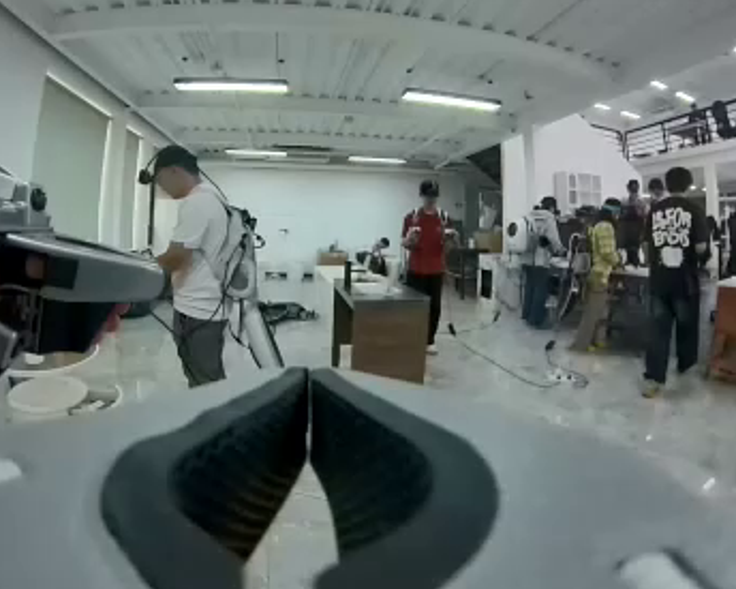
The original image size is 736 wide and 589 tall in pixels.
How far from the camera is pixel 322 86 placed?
3.35 metres

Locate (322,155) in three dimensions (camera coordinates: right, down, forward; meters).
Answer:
(-0.658, -2.089, 4.544)

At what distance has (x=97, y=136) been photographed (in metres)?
2.74

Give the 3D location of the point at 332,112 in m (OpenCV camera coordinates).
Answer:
(-0.402, -2.354, 3.758)

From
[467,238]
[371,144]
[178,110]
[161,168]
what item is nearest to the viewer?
[161,168]

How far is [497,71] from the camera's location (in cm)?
298.2

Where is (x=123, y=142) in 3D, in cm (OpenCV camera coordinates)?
(-318.7, -186.2, 312.7)

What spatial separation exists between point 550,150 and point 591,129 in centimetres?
120.9

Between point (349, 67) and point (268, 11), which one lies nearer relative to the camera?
point (268, 11)

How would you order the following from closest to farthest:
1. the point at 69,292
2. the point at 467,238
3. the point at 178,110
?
the point at 69,292 → the point at 178,110 → the point at 467,238

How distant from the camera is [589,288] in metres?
2.98

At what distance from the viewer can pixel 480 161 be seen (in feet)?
17.07

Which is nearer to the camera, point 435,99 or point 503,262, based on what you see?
point 435,99

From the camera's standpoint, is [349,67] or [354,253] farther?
[354,253]

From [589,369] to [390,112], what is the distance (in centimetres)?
369.1

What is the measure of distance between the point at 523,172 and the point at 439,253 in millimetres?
3078

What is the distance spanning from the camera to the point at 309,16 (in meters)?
1.81

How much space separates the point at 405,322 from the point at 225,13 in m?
2.56

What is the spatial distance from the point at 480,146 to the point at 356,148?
2019mm

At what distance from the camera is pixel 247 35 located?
2132mm

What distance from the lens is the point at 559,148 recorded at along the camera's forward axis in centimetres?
482.8

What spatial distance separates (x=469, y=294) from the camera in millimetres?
5761

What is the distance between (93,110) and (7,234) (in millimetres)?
4322
